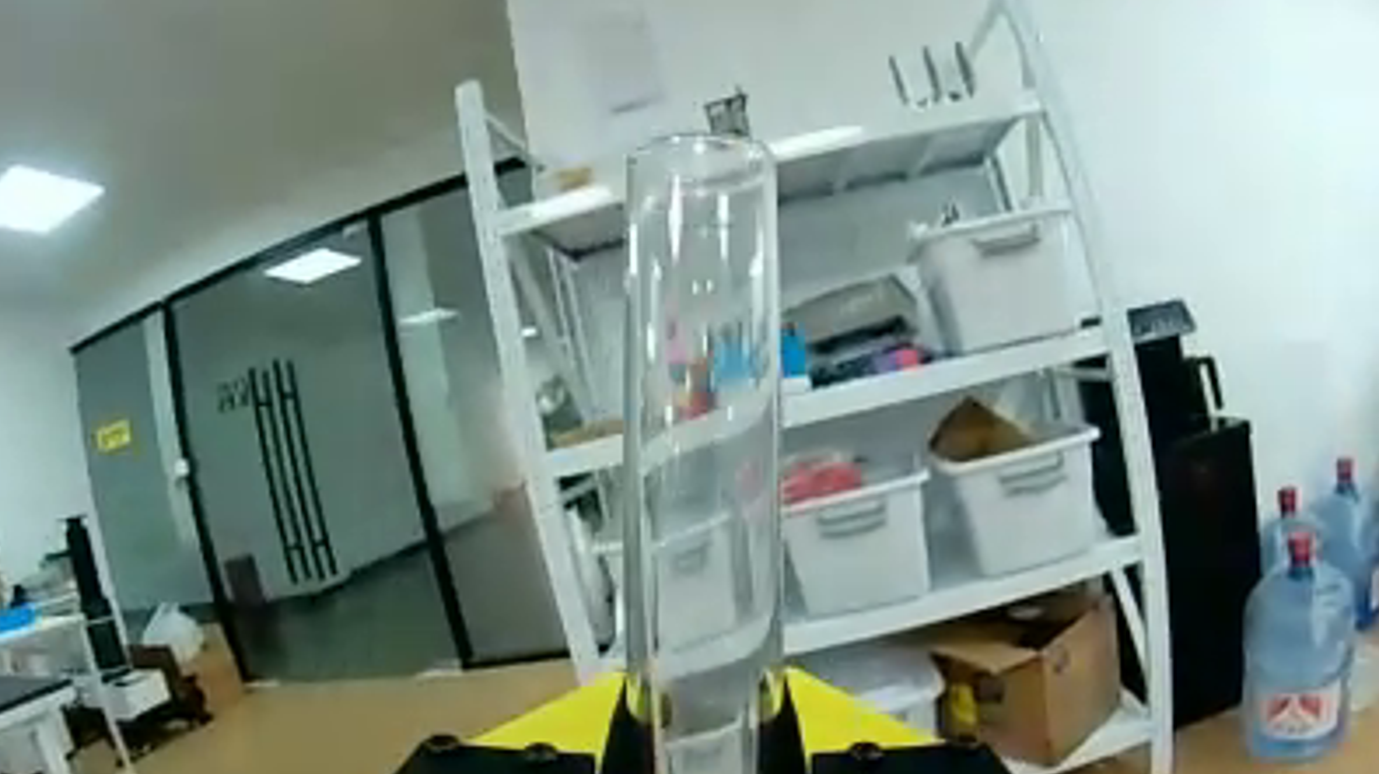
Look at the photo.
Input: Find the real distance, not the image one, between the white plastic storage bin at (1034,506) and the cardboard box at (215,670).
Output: about 383.2cm
